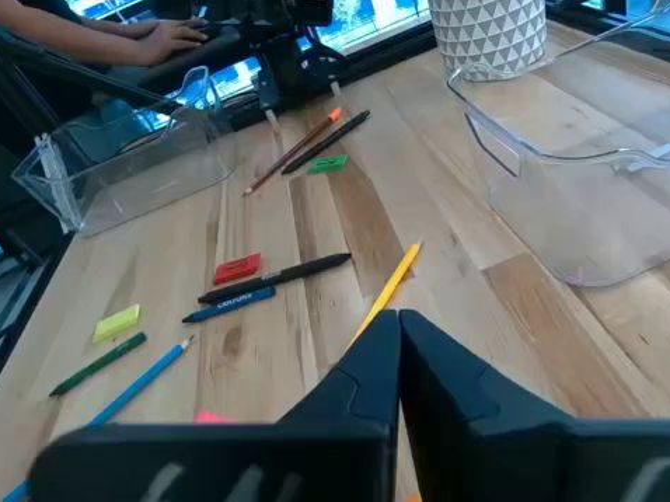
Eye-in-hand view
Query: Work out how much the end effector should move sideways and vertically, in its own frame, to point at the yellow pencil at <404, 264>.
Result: 2.5 cm right / 8.0 cm down.
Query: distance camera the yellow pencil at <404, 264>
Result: Roughly 36.0 cm.
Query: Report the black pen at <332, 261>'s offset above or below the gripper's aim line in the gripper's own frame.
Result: 9.0 cm down.
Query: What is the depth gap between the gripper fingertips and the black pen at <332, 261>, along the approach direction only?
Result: Roughly 27.0 cm.
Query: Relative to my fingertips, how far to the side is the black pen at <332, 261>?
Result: 3.3 cm left.
